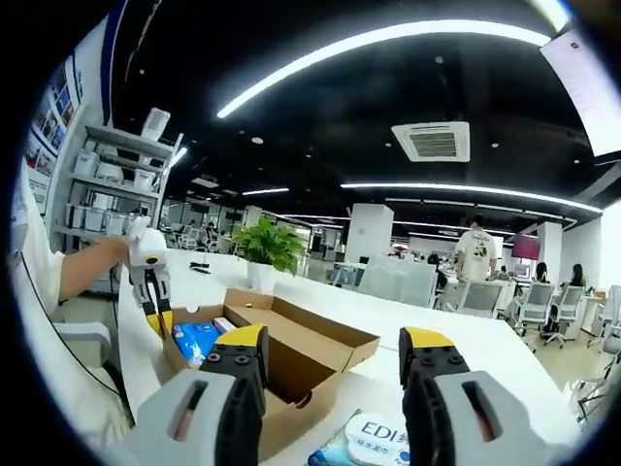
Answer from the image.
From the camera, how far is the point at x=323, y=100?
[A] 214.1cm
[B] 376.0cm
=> A
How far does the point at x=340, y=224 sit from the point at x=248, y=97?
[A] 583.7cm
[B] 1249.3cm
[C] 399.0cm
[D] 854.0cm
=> C
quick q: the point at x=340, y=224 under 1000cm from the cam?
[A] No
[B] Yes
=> B
